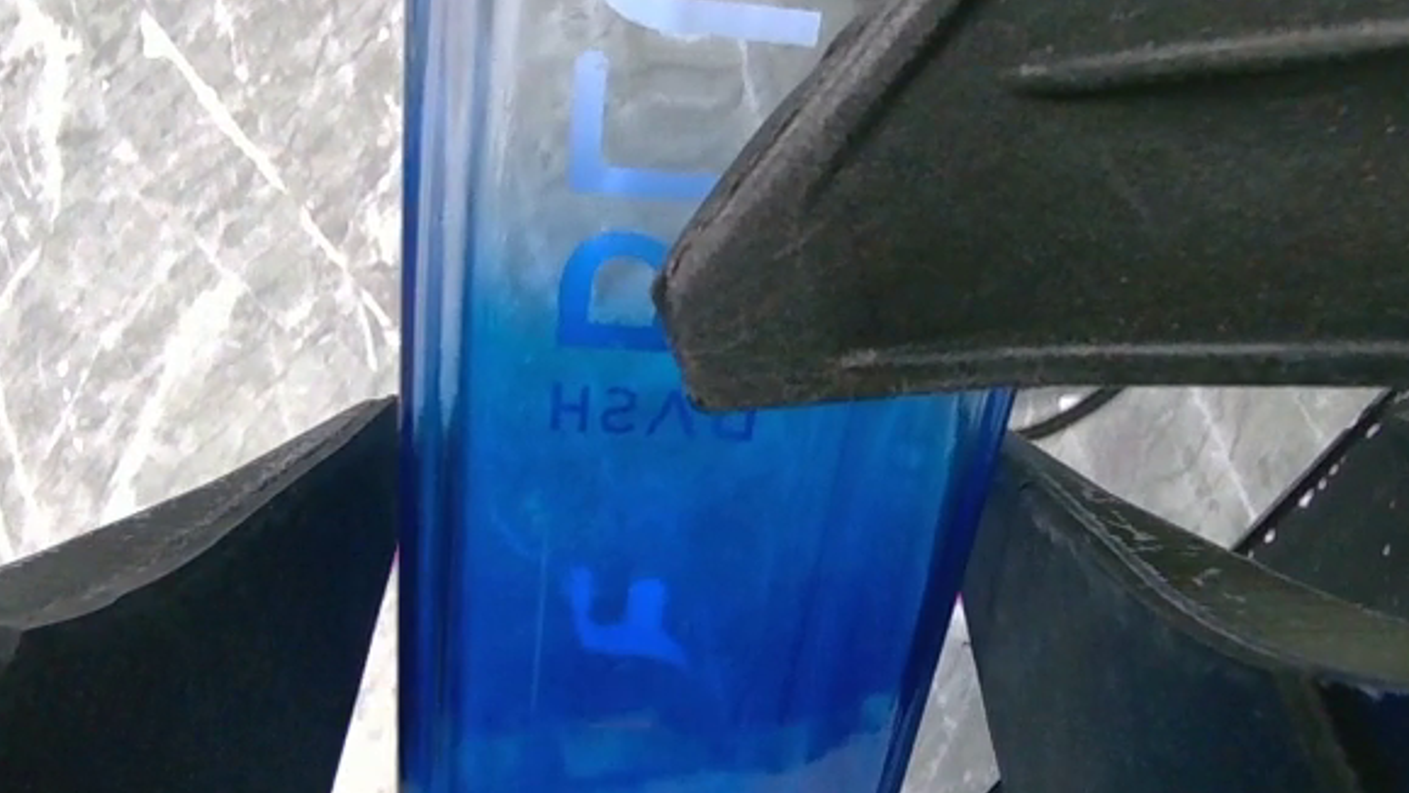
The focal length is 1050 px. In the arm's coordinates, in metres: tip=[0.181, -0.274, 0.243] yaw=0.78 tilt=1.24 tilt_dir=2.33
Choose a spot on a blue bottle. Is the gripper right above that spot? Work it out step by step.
Blue bottle: pixel (680, 567)
Spot straight below the gripper: (674, 429)
Error right in the picture ≈ 0.000 m
Error up in the picture ≈ -0.023 m
Picture right, in the arm's axes = (cos(yaw), sin(yaw)) = (cos(0.78), sin(0.78)) = (0.711, 0.703)
Picture up, in the arm's axes = (-sin(yaw), cos(yaw)) = (-0.703, 0.711)
Move = error right · picture right + error up · picture up = 0.000 · (0.711, 0.703) + (-0.023) · (-0.703, 0.711) = (0.016, -0.016) m
New position = tip + move = (0.181, -0.274) + (0.016, -0.016) = (0.197, -0.290) m
Distance to move = √(0.016² + (-0.016)²) = 0.023 m
Lined up (within 0.02 m)? 0.023 ≥ 0.02, so no
